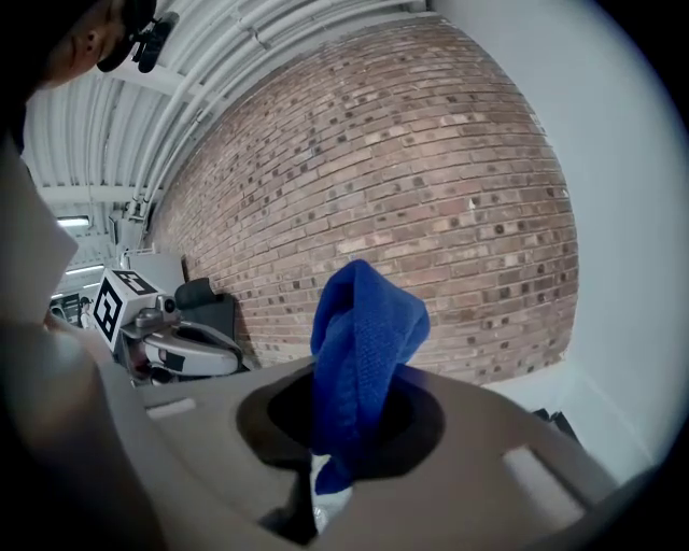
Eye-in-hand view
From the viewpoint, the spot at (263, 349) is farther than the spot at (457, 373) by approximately 0.390 m.
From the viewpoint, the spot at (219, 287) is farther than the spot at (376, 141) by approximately 0.500 m.
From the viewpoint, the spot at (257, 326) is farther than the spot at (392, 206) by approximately 0.369 m.
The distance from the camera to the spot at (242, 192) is 0.822 m.
